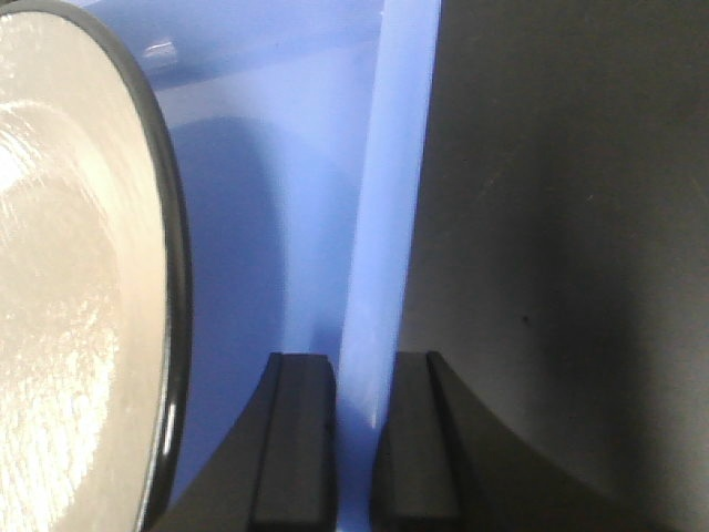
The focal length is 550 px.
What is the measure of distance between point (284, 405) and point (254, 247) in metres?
0.091

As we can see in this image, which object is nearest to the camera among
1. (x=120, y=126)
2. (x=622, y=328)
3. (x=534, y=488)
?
(x=534, y=488)

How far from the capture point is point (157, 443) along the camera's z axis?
0.098 meters

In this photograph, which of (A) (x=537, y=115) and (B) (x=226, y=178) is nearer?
(B) (x=226, y=178)

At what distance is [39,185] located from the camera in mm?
176

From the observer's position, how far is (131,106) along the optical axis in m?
0.126

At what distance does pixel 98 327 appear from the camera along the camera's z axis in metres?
0.158

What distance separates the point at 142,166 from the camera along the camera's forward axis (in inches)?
5.08

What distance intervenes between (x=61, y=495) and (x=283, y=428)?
9.8 cm

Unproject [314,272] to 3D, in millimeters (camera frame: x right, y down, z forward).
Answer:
(-12, 6, 164)

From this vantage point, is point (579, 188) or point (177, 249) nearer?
point (177, 249)

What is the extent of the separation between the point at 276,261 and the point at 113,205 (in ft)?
0.158

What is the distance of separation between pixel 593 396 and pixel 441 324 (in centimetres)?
9.2

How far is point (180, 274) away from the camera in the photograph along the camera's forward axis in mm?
104

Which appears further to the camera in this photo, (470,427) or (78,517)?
(78,517)

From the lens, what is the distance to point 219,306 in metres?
0.173

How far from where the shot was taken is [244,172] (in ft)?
0.602

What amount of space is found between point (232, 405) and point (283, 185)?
0.069 metres

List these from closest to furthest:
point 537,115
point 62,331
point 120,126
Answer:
point 120,126 < point 62,331 < point 537,115

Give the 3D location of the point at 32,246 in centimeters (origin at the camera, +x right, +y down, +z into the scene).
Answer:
(-10.2, -0.1, 17.6)

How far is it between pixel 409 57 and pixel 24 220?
0.139 meters

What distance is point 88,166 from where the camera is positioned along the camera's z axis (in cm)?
15.7

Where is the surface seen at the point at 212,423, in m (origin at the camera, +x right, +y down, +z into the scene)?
(-0.042, 0.051, 0.163)
